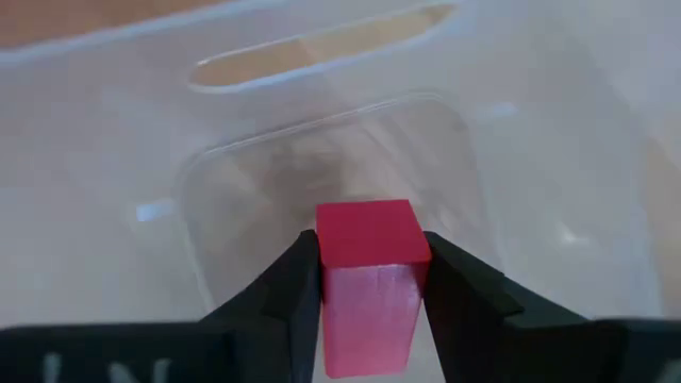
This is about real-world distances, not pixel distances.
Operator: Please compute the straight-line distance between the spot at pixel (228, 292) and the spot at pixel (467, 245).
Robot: Going straight from the spot at pixel (228, 292) to the spot at pixel (467, 245) covers 10.4 cm.
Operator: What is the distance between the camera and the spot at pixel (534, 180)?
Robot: The distance between the lens and the spot at pixel (534, 180) is 15.1 cm.
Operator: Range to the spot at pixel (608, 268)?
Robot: Judging by eye, the spot at pixel (608, 268) is 15.6 cm from the camera.
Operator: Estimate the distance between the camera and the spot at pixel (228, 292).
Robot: The camera depth at the spot at pixel (228, 292) is 14.2 cm.
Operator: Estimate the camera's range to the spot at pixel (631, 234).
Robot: In this image, the depth of the spot at pixel (631, 234) is roughly 15.6 cm.
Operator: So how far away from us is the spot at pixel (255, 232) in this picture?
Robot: From the lens, the spot at pixel (255, 232) is about 14.2 cm away.
